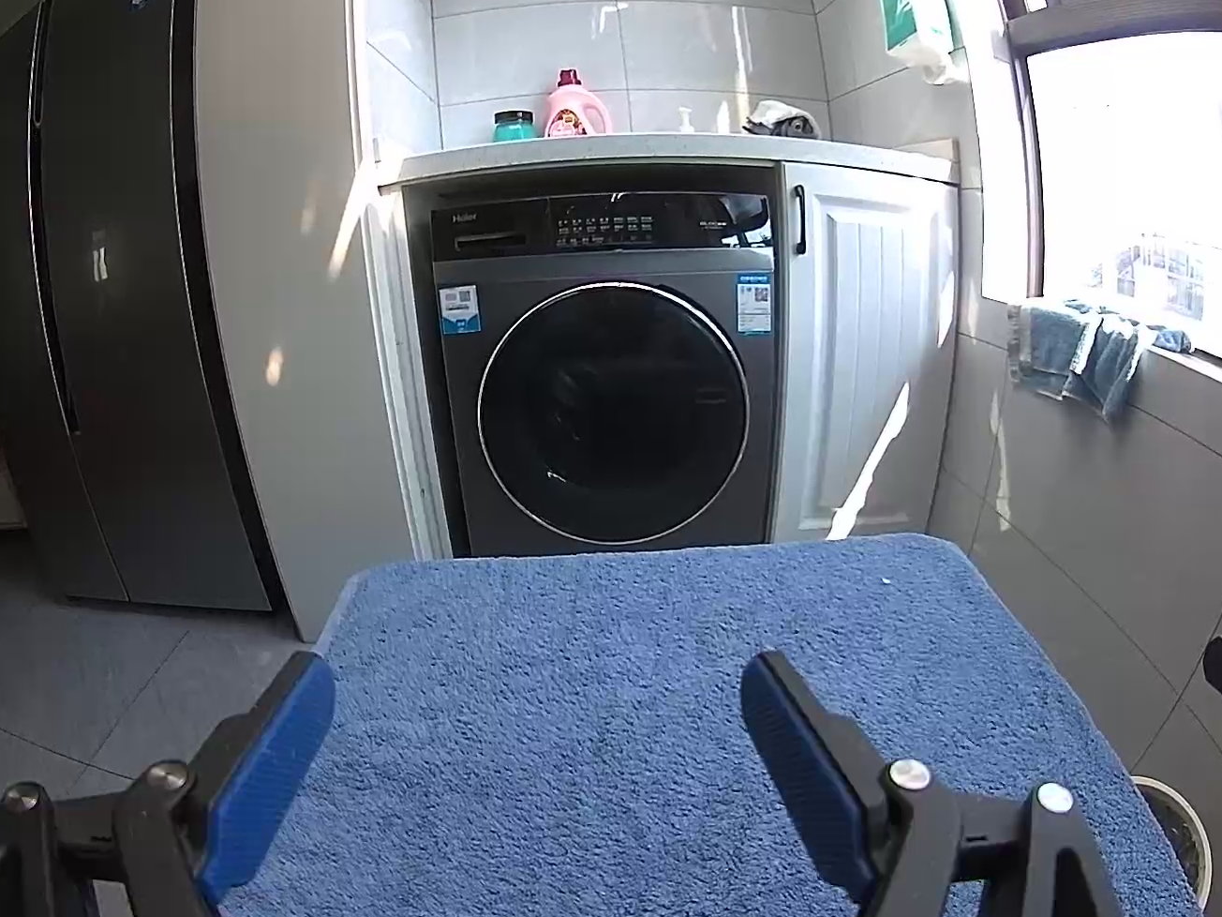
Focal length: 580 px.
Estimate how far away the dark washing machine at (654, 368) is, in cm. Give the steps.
Actual size ~ 59.3 cm
Edges: (445, 379), (780, 363)
Size in the image = sqrt((780 - 445)**2 + (379 - 363)**2) = 335 px
Depth = focal length * actual size / size in the image = 580 * 59.3 / 335 = 102.7 cm
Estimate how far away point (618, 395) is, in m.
0.963
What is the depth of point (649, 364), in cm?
93.7
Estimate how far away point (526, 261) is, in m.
0.890
